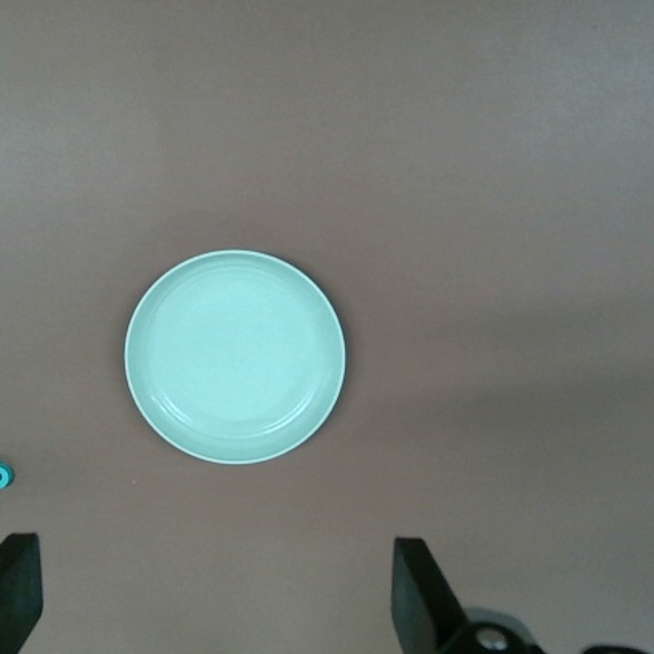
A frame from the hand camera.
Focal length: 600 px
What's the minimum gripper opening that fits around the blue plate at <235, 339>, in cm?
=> 19.7 cm
